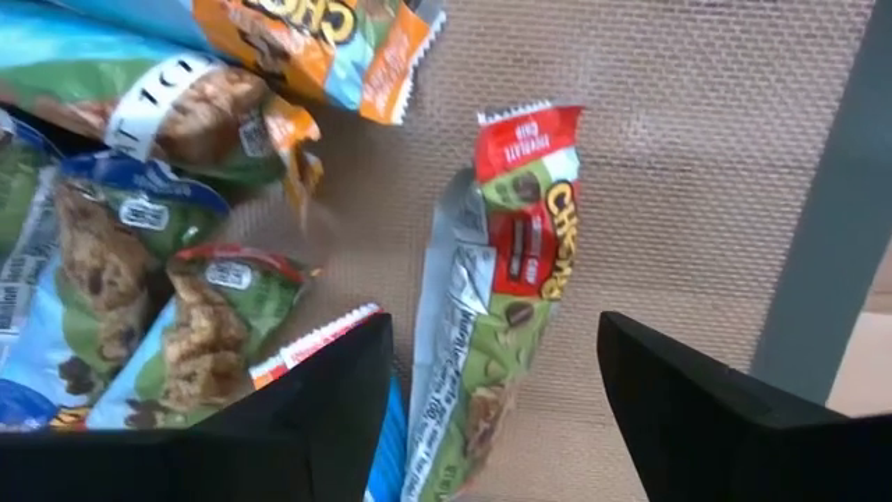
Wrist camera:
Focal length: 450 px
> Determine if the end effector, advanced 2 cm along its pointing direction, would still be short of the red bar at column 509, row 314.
nope
